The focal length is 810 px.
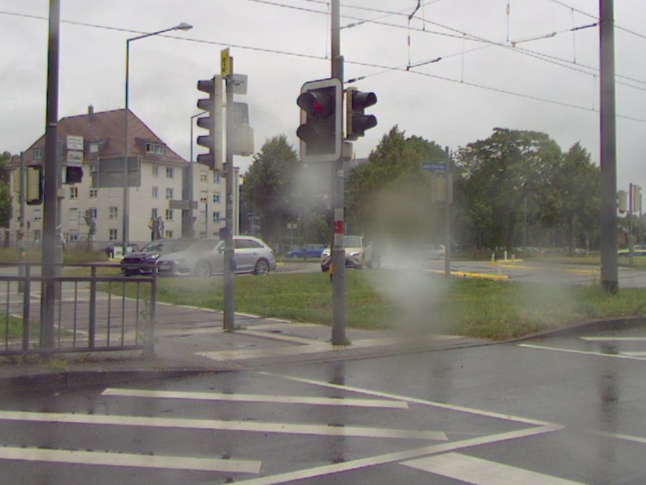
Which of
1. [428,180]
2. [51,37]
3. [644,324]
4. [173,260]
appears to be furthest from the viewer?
[428,180]

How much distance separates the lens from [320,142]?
10.2 meters

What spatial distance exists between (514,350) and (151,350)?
4306 mm

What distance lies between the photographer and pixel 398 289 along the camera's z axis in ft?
62.7

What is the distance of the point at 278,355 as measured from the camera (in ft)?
29.4

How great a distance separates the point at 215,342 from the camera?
32.0 ft

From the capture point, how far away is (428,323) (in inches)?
466

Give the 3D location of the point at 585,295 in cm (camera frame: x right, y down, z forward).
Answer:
(447, 86, 1488)

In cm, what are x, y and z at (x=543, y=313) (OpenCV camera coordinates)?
(305, 95, 1204)

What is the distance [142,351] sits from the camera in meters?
8.28

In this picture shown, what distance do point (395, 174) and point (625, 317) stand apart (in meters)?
63.8

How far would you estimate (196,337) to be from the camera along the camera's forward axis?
10.1 m

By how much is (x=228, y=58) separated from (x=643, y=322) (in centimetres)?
715

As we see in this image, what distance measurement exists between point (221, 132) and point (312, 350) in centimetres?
400

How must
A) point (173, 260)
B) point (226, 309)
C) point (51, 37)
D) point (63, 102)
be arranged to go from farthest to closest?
point (173, 260)
point (63, 102)
point (226, 309)
point (51, 37)

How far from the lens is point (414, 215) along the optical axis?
80.2m

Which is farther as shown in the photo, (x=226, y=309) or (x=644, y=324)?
(x=226, y=309)

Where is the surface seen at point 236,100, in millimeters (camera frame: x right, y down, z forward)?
(-1392, -2151, 12582)

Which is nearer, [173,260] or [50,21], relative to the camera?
[50,21]

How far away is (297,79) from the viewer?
10.1 m

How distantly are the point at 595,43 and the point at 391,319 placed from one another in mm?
8840

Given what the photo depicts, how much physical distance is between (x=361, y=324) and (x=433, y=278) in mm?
11992
